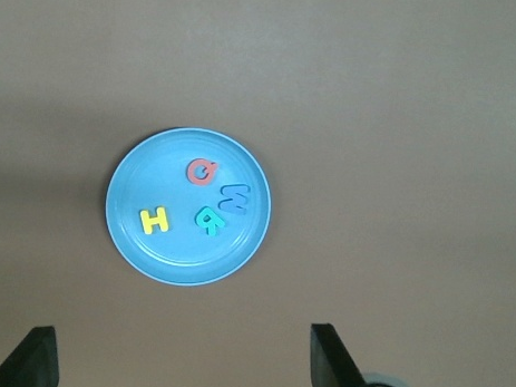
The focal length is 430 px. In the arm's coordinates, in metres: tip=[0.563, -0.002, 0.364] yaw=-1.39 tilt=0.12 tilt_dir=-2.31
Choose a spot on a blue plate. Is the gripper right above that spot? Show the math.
Blue plate: pixel (154, 177)
Going straight down, the gripper lands at: (177, 158)
Offset right in the picture ≈ -0.029 m
Offset up in the picture ≈ -0.022 m
Picture right, in the arm's axes = (cos(yaw), sin(yaw)) = (cos(-1.39), sin(-1.39)) = (0.180, -0.984)
Picture up, in the arm's axes = (-sin(yaw), cos(yaw)) = (0.984, 0.180)
Move = offset right × picture right + offset up × picture up = -0.029 × (0.180, -0.984) + (-0.022) × (0.984, 0.180) = (-0.027, 0.025) m
New position = tip + move = (0.563, -0.002) + (-0.027, 0.025) = (0.536, 0.023) m
Length of the move = √((-0.027)² + 0.025²) = 0.037 m
Lined up (within 0.02 m)? 0.037 ≥ 0.02, so no
